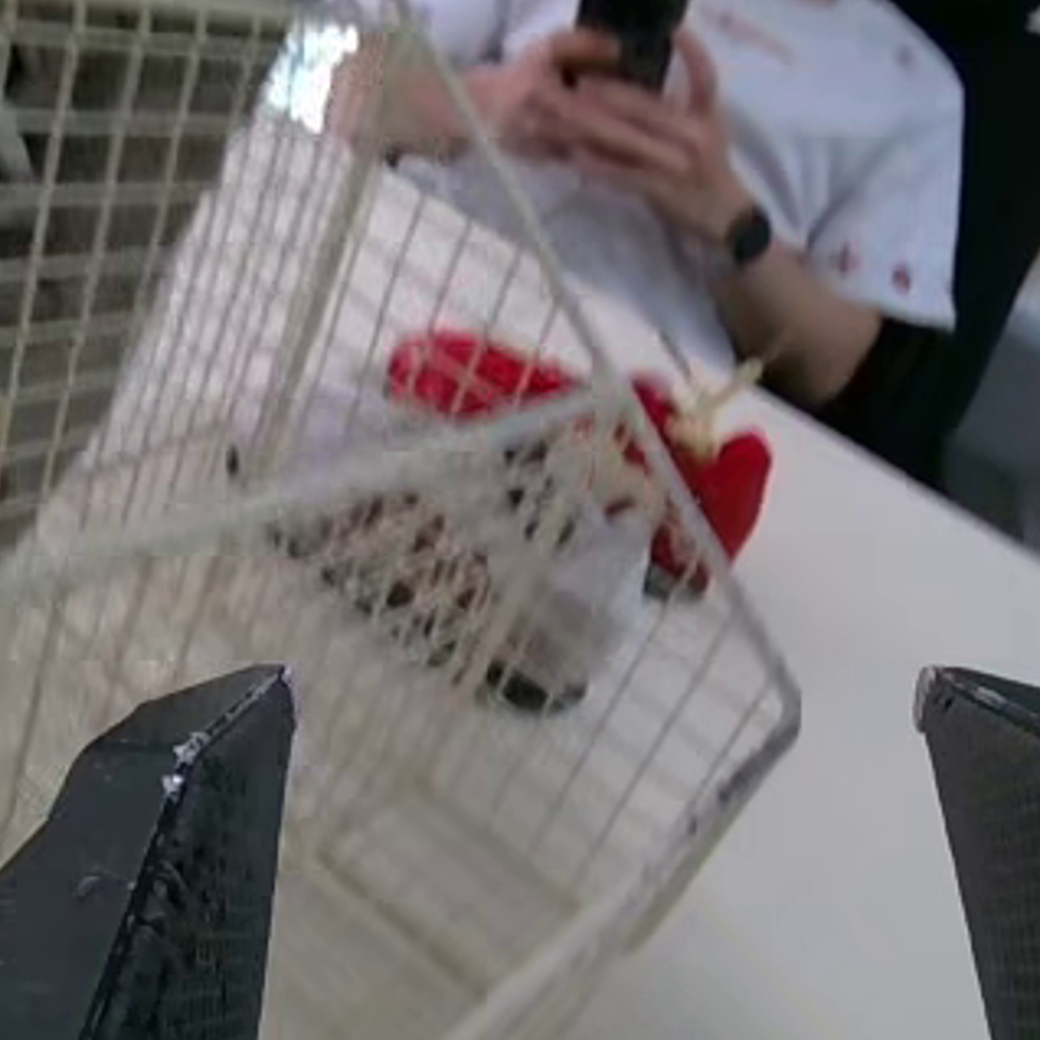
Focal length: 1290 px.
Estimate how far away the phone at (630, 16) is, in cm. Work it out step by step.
Physical size ≈ 6.4 cm
Endpoints: (579, 2), (676, 30)
Size in the image = √((676 - 579)² + (30 - 2)²) = 101 px
Distance = focal length · physical size / size in the image = 1290 · 6.4 / 101 = 81.7 cm
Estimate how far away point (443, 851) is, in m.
0.346
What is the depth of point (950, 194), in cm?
103.9
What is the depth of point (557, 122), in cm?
83.0
